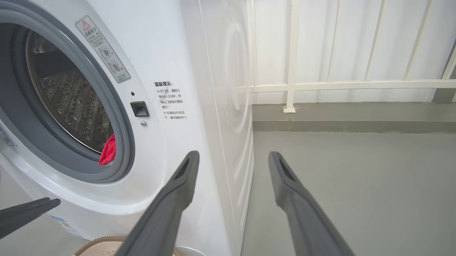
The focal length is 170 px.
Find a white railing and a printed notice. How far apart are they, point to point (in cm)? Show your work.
White railing: at (387, 84), depth ≈ 93.6 cm
Printed notice: at (171, 100), depth ≈ 20.4 cm
Gap in the image plane ≈ 99.2 cm
Depth gap = 93.6 - 20.4 = 73.2 cm
Distance = √(gap in the image plane² + depth gap²) = √(99.2² + 73.2²) = 123.3 cm
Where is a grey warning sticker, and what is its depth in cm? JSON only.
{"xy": [86, 26], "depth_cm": 19.7}
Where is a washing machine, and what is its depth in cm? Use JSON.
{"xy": [87, 68], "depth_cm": 22.5}
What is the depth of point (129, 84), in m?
0.23
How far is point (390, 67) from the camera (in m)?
0.94
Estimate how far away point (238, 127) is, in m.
0.41
